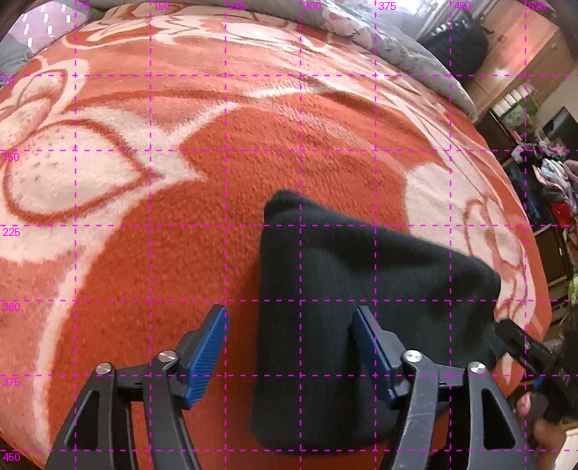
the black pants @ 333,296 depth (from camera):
123 millimetres
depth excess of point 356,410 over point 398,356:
20 millimetres
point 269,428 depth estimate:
92 millimetres
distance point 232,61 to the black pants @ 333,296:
411 millimetres
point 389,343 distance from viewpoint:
83 millimetres
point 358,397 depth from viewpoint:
98 millimetres
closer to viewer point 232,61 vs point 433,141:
point 232,61
